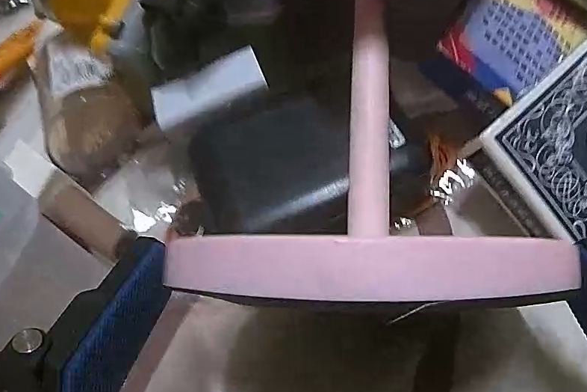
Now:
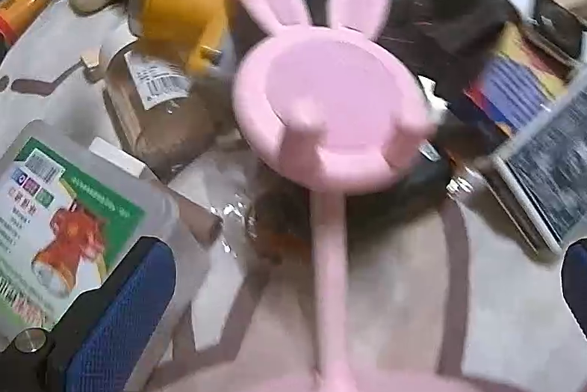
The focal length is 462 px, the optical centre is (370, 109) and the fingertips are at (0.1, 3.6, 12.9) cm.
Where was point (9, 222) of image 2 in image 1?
out of view
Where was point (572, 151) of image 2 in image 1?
out of view
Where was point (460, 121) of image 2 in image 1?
[442, 92]
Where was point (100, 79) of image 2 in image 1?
[39, 81]
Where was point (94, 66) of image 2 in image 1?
[35, 67]
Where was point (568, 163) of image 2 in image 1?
out of view
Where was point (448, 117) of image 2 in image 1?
[424, 89]
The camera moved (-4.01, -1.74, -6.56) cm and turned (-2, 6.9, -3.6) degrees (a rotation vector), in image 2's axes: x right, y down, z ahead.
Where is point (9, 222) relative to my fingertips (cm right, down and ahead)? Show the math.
Match in image 1: out of view, so can't triangulate
Depth: about 14.5 cm
Right of the camera: about -15.1 cm
Down from the camera: about 4.7 cm
Offset = (right, down, depth) - fingertips = (-15.1, 4.7, 14.5) - (0.1, 3.6, 12.9) = (-15.2, 1.1, 1.6) cm
Is that point where the fingertips would close? no
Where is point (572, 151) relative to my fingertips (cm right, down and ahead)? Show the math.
Match in image 1: out of view, so can't triangulate
Depth: about 21.2 cm
Right of the camera: about 10.0 cm
Down from the camera: about 2.1 cm
Offset = (right, down, depth) - fingertips = (10.0, 2.1, 21.2) - (0.1, 3.6, 12.9) = (9.9, -1.5, 8.3) cm
Is that point where the fingertips would close? no
